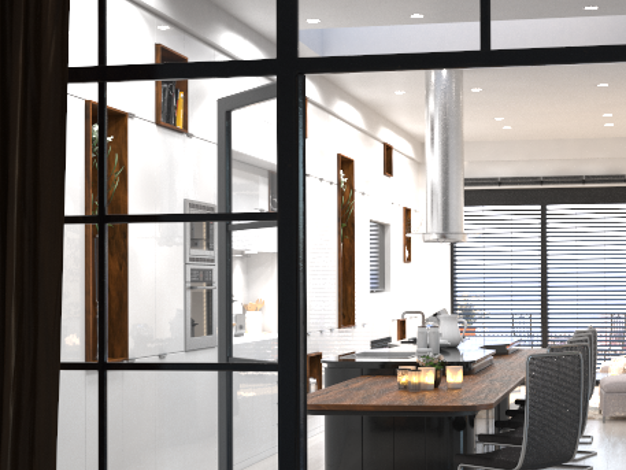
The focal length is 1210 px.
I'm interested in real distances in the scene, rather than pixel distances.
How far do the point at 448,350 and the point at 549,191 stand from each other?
7771 millimetres

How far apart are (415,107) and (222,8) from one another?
9329mm

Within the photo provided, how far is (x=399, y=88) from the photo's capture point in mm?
12147

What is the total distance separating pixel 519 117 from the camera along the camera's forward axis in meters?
14.1

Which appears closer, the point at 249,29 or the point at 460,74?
the point at 249,29

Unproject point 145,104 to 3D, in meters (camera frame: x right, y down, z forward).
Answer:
(-0.58, -0.45, 4.30)

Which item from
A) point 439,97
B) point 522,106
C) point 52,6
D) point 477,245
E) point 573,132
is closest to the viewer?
point 52,6

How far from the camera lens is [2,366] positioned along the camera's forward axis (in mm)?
4057

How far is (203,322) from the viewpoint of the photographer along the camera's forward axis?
4.22 metres

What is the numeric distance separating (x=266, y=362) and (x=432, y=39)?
1.23 m

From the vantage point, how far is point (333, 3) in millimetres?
4145

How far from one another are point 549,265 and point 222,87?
42.4 feet

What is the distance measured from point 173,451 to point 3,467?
1.88 ft

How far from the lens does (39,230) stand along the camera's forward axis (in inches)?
157

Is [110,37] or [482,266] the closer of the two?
[110,37]

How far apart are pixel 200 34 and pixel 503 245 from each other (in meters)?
12.8

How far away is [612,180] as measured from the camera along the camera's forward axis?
16.0m

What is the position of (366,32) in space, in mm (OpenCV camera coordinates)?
(182, -684, 4112)

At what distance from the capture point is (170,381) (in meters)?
4.24

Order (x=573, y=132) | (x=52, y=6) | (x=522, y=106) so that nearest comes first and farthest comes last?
(x=52, y=6), (x=522, y=106), (x=573, y=132)

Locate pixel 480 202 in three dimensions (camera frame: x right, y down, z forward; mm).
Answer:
(2310, -456, 16679)

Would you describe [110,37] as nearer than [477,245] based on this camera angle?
Yes

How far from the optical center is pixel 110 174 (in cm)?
433
